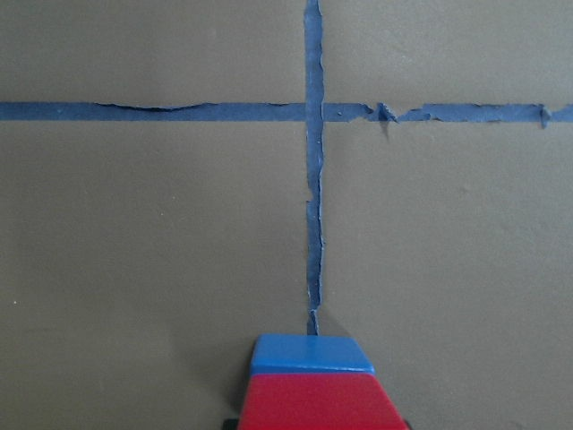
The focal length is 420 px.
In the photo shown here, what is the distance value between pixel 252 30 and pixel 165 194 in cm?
10.0

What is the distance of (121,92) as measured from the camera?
0.726 ft

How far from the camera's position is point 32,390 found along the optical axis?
212mm

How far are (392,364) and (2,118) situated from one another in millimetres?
243

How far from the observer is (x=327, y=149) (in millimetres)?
223

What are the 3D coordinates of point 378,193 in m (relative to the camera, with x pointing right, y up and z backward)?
(0.049, 0.013, -0.222)

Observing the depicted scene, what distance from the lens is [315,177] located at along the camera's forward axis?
0.222 m

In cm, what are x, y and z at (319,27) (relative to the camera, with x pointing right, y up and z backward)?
(1.7, 10.3, -22.6)

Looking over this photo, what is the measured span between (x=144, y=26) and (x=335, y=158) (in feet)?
0.408

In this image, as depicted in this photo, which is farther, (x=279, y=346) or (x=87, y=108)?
(x=87, y=108)

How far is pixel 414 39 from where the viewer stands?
0.744 feet

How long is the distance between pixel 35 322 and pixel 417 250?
203 mm

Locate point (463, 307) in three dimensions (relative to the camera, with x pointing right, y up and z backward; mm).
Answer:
(93, -48, -220)

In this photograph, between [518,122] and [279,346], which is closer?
[279,346]

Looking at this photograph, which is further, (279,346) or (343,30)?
(343,30)

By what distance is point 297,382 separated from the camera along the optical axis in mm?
160

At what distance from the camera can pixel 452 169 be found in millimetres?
224

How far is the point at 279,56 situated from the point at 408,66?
0.230 ft

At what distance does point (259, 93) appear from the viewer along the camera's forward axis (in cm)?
22.3

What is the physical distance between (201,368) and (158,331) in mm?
30

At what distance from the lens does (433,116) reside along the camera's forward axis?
225 mm
